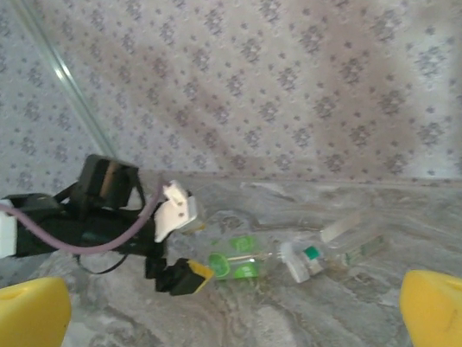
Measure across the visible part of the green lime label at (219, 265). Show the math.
Physical size: about 4.2 cm
Endpoints: (211, 253), (226, 274)
Apparent size = sqrt((226 - 211)^2 + (274 - 253)^2) = 26 px
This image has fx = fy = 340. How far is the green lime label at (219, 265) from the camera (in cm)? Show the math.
Depth = focal length * physical size / apparent size = 340 * 4.2 / 26 = 54.9 cm
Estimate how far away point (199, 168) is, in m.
0.900
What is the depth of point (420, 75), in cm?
52.6
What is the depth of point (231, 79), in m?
0.687
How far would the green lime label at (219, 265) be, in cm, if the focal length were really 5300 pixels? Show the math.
Depth = focal length * physical size / apparent size = 5300 * 4.2 / 26 = 856.2 cm
